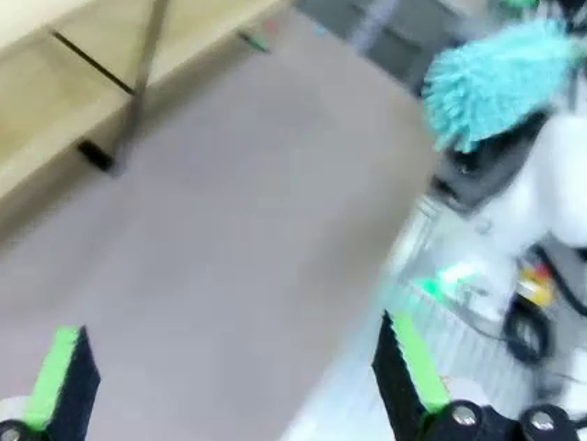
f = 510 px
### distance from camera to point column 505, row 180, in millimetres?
Estimated at 2130 mm.

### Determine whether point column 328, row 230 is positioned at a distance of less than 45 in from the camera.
Yes

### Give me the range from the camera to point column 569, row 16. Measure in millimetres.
624 mm from the camera.

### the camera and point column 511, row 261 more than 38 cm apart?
Yes

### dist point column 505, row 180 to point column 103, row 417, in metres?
My estimate is 2.032 m.

